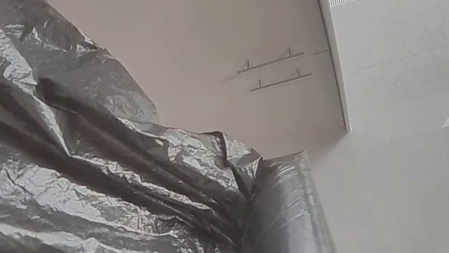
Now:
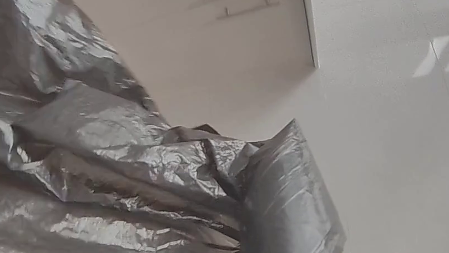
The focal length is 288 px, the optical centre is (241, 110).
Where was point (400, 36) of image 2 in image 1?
[429, 91]
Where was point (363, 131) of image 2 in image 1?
[398, 190]
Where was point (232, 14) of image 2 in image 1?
[265, 84]
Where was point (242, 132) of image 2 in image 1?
hidden
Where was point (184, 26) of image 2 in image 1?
[219, 95]
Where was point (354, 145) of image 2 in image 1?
[389, 205]
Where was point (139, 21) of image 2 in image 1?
[175, 91]
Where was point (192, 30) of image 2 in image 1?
[227, 99]
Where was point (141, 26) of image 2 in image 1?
[177, 96]
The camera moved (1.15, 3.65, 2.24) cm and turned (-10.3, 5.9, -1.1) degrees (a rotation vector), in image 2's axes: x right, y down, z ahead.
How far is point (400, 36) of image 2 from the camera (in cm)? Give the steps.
Match in image 1: (429, 91)
Lens distortion: too large to triangulate
Depth ≈ 88.0 cm
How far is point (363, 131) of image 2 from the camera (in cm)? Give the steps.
Match in image 1: (398, 190)
Lens distortion: too large to triangulate
Depth ≈ 83.4 cm
